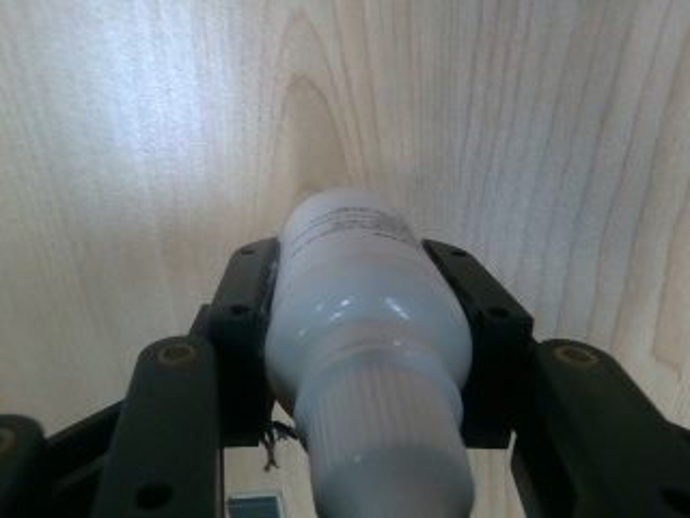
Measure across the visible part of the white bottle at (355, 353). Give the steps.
Actual size ≈ 3.2 cm
Edge pixels: (266, 353), (471, 353)
Apparent size = 471 - 266 = 205 px
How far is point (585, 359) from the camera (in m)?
0.071
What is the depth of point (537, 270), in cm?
14.9
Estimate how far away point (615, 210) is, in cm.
14.0
